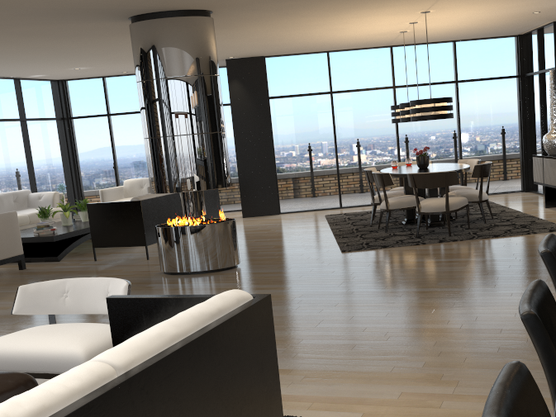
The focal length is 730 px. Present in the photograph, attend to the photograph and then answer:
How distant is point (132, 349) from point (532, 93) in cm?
1138

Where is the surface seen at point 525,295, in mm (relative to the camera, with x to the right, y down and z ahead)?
(646, 226, 1857)

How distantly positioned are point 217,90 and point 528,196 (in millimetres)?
6592

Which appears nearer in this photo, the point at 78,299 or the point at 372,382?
the point at 372,382

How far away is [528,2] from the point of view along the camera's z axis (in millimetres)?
8885

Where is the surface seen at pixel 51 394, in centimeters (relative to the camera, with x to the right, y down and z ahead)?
(-60, 50, 197)

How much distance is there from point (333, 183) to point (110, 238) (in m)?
4.78

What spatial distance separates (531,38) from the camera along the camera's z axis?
1218 centimetres

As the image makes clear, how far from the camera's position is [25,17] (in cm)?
743

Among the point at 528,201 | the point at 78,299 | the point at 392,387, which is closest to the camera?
the point at 392,387

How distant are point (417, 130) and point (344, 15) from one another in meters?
4.44

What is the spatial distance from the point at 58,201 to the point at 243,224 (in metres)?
3.12

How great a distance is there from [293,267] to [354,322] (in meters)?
2.46

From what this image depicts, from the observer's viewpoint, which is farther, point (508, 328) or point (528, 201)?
point (528, 201)

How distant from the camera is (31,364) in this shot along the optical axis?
3829 millimetres

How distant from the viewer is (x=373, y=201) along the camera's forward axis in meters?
10.4

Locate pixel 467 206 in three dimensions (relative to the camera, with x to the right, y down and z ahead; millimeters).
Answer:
(2368, -23, 8999)

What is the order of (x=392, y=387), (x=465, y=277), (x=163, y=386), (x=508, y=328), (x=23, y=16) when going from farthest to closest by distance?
(x=23, y=16)
(x=465, y=277)
(x=508, y=328)
(x=392, y=387)
(x=163, y=386)

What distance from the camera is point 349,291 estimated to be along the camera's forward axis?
6.33m

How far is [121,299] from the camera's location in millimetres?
3366

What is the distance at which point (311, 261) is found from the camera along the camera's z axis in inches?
316

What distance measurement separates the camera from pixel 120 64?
12.3 meters

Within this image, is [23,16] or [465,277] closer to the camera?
[465,277]
